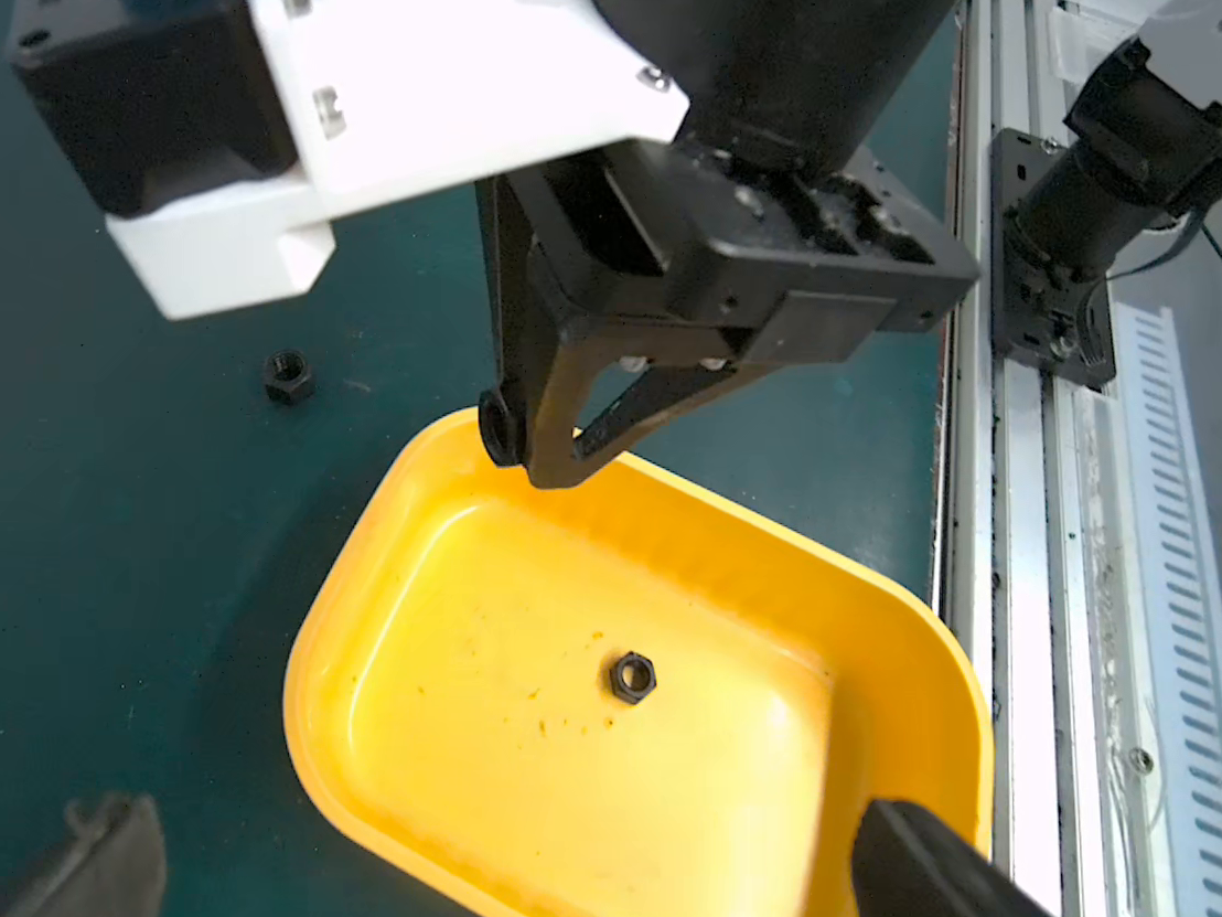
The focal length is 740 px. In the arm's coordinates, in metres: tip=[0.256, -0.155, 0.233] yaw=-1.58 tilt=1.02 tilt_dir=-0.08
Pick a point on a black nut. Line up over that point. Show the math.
Black nut: at (288, 376)
Where the gripper would land: (451, 876)
Offset right in the image ≈ -0.089 m
Offset up in the image ≈ 0.206 m
Image right, in the arm's axes = (cos(yaw), sin(yaw)) = (cos(-1.58), sin(-1.58)) = (-0.009, -1.000)
Image up, in the arm's axes = (-sin(yaw), cos(yaw)) = (1.000, -0.009)
Move = offset right × image right + offset up × image up = -0.089 × (-0.009, -1.000) + 0.206 × (1.000, -0.009) = (0.207, 0.087) m
New position = tip + move = (0.256, -0.155) + (0.207, 0.087) = (0.463, -0.068) m
Length of the move = √(0.207² + 0.087²) = 0.225 m
Lined up before the move (within 0.02 m)? 0.225 ≥ 0.02, so no
